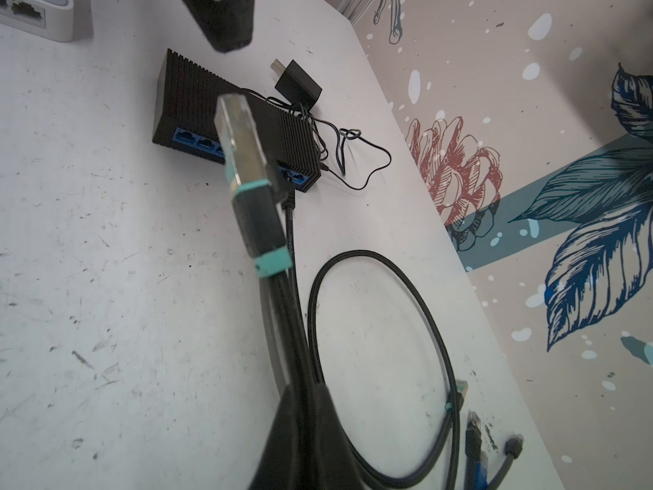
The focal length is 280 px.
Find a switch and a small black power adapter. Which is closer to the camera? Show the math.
Switch: pixel (187, 98), depth ≈ 20.0 cm
Small black power adapter: pixel (297, 87), depth ≈ 32.1 cm
Depths: 20.0 < 32.1
Answer: switch
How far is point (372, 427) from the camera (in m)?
0.21
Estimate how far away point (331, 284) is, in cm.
25.2
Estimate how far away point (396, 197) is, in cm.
41.2
